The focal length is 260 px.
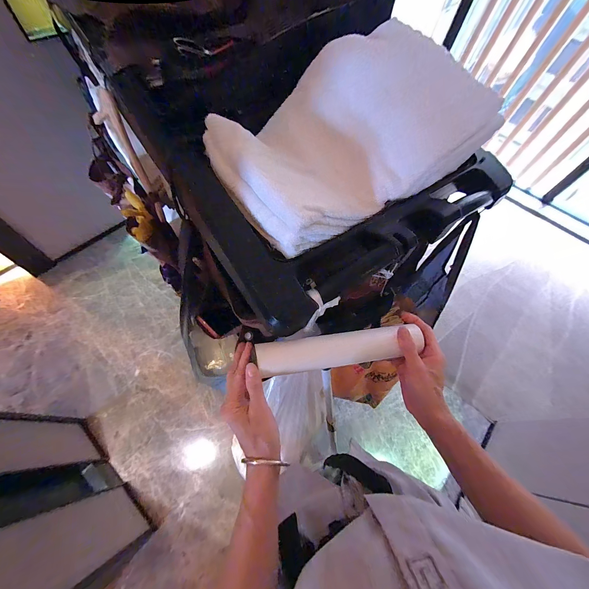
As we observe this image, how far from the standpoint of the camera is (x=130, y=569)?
0.989m

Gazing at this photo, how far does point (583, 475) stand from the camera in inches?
48.10

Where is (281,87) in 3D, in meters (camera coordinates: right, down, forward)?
(-0.022, -0.361, 0.453)

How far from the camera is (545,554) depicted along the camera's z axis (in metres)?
0.191

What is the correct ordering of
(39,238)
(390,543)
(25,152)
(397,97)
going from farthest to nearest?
(39,238) > (25,152) > (397,97) > (390,543)

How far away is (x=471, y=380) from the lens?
4.572 ft

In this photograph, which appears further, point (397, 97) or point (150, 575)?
point (150, 575)

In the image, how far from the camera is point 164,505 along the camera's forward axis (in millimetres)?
1072

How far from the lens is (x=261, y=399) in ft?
1.058

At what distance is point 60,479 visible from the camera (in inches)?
35.75

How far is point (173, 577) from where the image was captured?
1.008m

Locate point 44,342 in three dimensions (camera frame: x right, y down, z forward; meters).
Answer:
(-1.288, 0.250, 1.336)

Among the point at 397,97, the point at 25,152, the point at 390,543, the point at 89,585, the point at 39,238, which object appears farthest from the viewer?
the point at 39,238

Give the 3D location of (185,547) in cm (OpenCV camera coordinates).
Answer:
(-43.1, 99.7, 102.2)

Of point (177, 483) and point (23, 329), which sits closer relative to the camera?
point (177, 483)

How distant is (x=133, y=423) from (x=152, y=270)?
83.3 cm

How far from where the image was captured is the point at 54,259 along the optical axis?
149.9 cm

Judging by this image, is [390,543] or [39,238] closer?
[390,543]

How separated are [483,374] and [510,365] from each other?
0.164 meters

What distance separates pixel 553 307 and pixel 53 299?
2940 mm

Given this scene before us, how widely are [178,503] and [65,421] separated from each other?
58.7 cm

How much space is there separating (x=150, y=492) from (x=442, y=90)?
5.193 feet

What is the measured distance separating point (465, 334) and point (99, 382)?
1.967m
